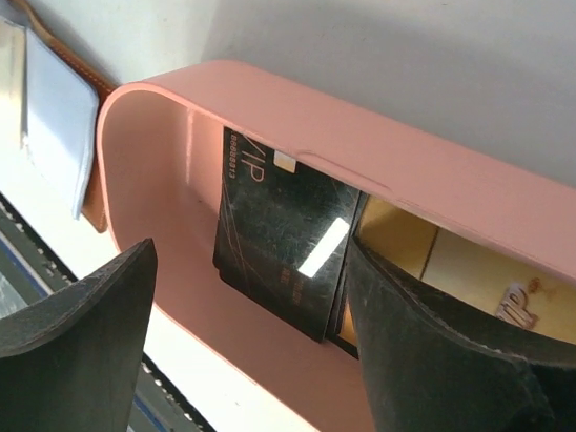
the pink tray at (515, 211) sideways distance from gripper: Right by 5.8 centimeters
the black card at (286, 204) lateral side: Right
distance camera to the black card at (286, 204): 15.8 centimeters
